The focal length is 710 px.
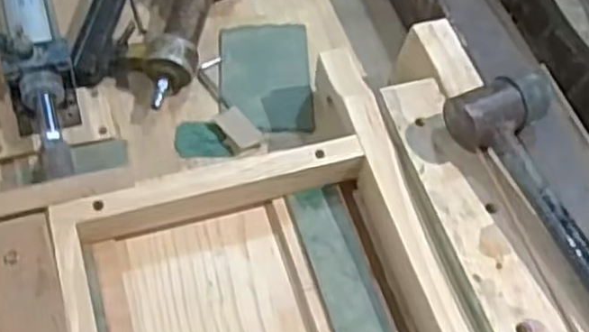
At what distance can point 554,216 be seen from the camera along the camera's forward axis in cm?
57.2

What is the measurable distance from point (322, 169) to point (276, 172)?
4.6cm

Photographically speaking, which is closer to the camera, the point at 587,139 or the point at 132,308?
the point at 132,308

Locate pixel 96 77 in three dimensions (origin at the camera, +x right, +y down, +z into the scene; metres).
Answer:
(-0.191, -0.086, 0.670)

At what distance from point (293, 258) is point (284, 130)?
14.6 centimetres

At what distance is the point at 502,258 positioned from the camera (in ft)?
1.92

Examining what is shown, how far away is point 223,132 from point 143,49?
0.373 ft

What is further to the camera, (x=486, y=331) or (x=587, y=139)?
(x=587, y=139)

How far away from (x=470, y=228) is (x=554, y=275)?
0.231 feet

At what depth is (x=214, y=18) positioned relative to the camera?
760mm

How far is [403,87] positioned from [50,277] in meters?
0.35

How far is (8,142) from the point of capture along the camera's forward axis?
0.64 m

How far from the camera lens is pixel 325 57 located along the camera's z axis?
0.67 meters

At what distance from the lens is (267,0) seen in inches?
30.92

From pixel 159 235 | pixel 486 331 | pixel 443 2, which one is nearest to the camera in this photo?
pixel 486 331

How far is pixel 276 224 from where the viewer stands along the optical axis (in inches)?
24.67

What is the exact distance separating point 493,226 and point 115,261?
31.1cm

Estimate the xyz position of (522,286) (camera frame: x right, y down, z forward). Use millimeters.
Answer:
(176, 93, 573)

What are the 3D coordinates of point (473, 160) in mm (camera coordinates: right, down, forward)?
(150, -5, 621)

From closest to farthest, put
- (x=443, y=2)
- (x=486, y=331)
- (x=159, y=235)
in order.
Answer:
(x=486, y=331) < (x=159, y=235) < (x=443, y=2)

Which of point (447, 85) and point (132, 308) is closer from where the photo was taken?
point (132, 308)

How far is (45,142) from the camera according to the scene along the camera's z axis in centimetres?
59.2

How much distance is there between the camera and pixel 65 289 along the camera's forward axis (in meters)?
0.52
